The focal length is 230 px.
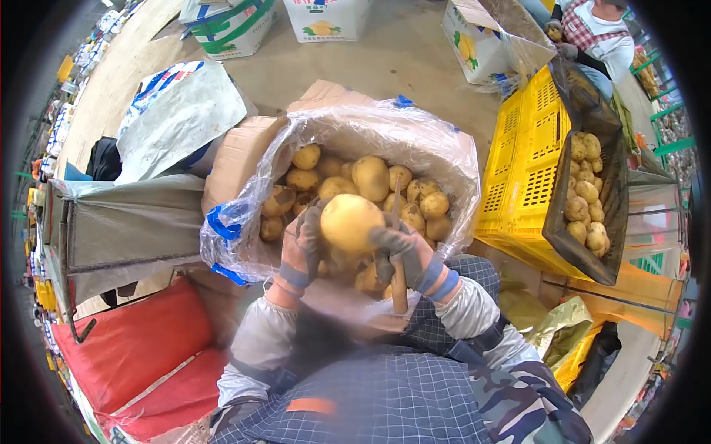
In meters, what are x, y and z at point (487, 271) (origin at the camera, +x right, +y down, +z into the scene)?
(0.233, 0.082, 0.365)

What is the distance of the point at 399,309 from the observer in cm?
35.5

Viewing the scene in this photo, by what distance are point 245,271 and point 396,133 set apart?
423 millimetres

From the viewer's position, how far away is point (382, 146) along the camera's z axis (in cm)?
45.4

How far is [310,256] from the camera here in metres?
0.315

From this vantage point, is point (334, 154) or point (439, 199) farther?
point (334, 154)

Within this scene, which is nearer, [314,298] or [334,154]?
[314,298]

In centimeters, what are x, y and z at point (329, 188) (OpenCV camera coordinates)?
(-7.5, -9.6, 56.4)

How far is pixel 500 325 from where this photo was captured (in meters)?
0.287

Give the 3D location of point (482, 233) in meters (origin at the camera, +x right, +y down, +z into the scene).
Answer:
(0.390, 0.022, 0.655)

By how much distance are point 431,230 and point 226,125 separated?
22.64 inches

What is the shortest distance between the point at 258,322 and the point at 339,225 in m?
0.198

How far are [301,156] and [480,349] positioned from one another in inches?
22.08

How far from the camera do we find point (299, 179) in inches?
22.33

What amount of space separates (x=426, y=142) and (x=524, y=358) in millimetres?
438

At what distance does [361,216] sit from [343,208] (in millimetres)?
25

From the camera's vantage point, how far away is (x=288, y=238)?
32.2cm

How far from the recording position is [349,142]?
1.651ft

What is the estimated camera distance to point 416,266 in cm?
30.2

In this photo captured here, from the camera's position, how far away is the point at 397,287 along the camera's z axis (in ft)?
1.120
